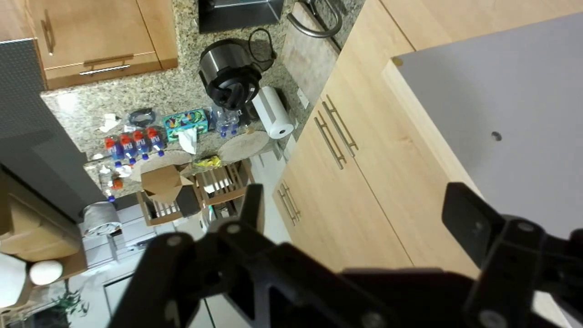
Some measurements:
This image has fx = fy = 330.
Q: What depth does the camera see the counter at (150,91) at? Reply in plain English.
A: The estimated depth of the counter at (150,91) from the camera is 158 cm.
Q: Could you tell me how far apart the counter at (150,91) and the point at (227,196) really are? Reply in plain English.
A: The actual distance between the counter at (150,91) and the point at (227,196) is close to 156 cm.
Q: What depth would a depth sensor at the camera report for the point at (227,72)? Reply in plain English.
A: The camera is separated from the point at (227,72) by 139 cm.
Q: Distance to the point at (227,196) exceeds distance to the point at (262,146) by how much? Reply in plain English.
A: Along the viewing axis, the point at (227,196) lies beyond the point at (262,146) by 64 cm.
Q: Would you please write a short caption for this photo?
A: A tilted view of a kitchen with light wood cabinets and a cluttered speckled counter, seen past a black gripper.
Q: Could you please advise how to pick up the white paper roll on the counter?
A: Grip it gently around its middle so the paper isn't crushed or torn.
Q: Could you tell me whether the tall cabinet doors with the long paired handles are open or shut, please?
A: They are shut.
